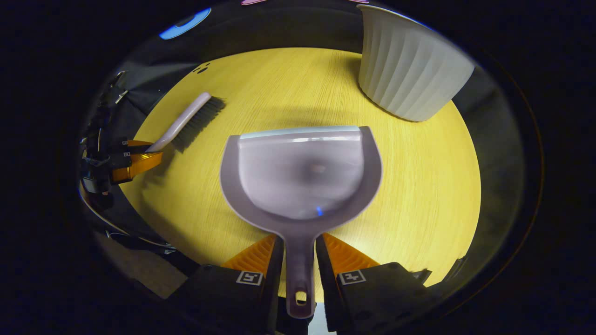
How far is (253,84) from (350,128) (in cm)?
29.7

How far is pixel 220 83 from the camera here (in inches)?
12.98

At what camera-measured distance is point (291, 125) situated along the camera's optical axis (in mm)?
255

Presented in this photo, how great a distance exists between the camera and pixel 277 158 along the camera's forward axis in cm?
17.5

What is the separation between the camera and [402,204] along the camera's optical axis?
19.1cm

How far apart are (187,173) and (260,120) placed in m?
0.192

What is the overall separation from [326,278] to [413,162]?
0.834ft

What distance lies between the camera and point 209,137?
262 mm

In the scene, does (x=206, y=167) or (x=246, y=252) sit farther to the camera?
(x=206, y=167)

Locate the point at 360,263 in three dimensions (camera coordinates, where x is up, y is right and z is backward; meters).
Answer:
(-0.073, 0.043, -0.079)

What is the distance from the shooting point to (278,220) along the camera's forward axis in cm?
15.4

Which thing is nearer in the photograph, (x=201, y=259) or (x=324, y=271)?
(x=324, y=271)

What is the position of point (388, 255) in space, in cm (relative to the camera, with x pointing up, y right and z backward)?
(-14.8, 13.9, -16.5)

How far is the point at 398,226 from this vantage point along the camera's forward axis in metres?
0.180

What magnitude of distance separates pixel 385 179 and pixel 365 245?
12.1 centimetres

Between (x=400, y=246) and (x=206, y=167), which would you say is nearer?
(x=400, y=246)

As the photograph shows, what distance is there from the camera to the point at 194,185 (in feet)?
0.750

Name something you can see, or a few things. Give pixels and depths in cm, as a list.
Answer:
- lilac plastic dustpan (300, 172): 17.1 cm
